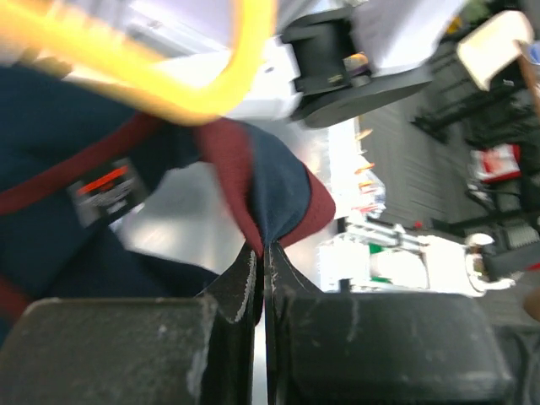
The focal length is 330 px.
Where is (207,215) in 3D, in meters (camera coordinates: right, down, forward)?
(-0.090, 0.016, 0.476)

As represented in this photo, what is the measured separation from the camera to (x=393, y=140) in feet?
8.388

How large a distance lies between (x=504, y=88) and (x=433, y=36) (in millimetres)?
3040

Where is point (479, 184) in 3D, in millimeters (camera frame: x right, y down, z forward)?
(2102, -201, 3304)

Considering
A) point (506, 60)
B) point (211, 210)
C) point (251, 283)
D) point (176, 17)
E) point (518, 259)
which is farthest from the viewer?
point (506, 60)

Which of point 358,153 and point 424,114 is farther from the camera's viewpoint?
point 424,114

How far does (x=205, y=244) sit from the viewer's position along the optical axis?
0.461 metres

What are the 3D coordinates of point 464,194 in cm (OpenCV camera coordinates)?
(180.7, -9.2, 306.6)

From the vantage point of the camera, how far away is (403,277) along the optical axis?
0.683m

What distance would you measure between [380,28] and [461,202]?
3169 millimetres

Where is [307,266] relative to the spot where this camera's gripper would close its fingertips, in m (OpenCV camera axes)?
(0.065, 0.086, 0.408)

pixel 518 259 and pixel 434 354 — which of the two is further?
pixel 518 259

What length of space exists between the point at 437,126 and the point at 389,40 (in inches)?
124.82

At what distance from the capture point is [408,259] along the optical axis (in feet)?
2.329

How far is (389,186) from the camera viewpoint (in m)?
2.336

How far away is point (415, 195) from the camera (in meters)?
2.523

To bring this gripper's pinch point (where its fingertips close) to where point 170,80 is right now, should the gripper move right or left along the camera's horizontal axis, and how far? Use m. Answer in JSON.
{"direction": "left", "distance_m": 0.027}

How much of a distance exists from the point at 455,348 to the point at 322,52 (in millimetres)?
310

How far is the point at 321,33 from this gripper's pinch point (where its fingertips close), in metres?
0.237

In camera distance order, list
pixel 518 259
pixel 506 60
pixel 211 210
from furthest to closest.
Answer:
1. pixel 506 60
2. pixel 518 259
3. pixel 211 210

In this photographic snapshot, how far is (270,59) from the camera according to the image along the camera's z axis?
0.289m

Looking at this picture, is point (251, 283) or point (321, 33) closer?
point (251, 283)

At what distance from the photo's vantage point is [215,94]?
10.8 cm

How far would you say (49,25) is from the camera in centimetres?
7.8

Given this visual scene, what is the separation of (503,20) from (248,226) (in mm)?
3197

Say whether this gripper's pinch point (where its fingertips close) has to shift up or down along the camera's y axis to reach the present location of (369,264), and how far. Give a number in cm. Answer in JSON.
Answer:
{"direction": "down", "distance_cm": 10.0}

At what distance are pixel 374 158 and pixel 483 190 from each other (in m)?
1.661
